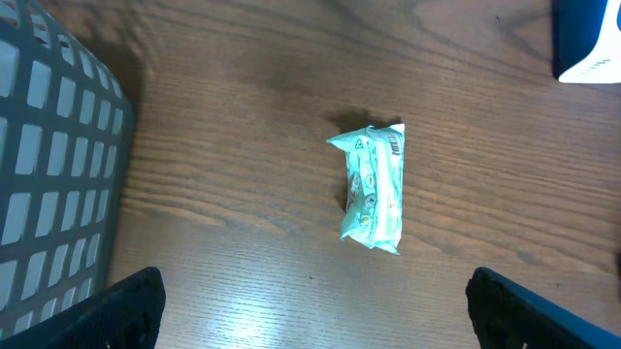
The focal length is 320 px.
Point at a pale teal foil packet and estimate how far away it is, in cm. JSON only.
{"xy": [372, 145], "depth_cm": 28.3}
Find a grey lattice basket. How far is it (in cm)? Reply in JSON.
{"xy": [65, 110], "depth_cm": 18.8}
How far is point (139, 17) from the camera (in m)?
0.319
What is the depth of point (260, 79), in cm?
32.3
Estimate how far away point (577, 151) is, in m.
0.336
